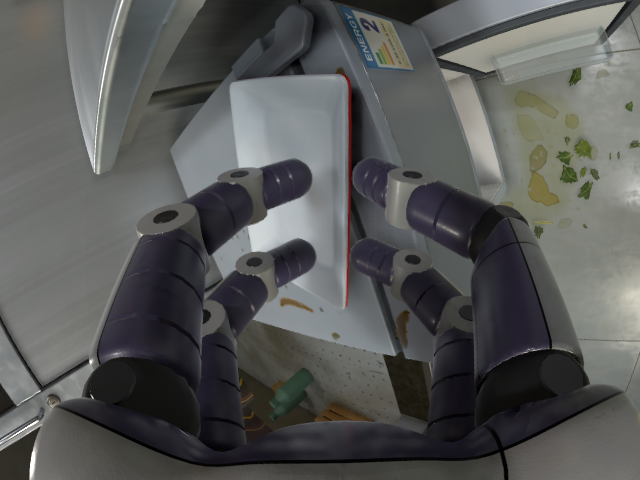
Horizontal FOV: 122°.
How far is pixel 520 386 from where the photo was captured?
0.05 metres

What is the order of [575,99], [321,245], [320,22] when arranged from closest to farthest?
[320,22] < [321,245] < [575,99]

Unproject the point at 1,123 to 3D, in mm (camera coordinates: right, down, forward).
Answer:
(-551, -202, 276)

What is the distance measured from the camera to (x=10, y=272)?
302mm

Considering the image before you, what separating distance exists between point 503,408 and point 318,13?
0.25m

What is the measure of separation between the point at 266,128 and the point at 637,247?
91.8 cm

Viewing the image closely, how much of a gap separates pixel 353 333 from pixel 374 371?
1.35 metres

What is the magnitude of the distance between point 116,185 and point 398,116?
0.48 meters

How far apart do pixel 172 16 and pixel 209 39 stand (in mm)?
528

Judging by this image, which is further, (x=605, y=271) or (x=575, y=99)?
(x=605, y=271)

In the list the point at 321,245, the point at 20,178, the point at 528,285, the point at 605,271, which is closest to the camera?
the point at 528,285

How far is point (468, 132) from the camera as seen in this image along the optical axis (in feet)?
2.20

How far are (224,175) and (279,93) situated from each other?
108mm

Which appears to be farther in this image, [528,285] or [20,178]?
[20,178]

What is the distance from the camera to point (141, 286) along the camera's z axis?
7.4cm

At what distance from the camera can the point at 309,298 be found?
14.06 inches

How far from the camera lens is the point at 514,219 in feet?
0.33

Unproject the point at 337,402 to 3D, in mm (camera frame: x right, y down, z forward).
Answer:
(130, 1211, 2008)

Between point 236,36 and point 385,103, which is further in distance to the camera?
point 236,36

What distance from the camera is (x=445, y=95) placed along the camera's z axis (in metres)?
0.30

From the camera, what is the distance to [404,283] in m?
0.18

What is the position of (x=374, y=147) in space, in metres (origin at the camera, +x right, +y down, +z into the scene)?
(0.040, -0.068, 0.211)

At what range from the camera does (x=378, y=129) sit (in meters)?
0.20
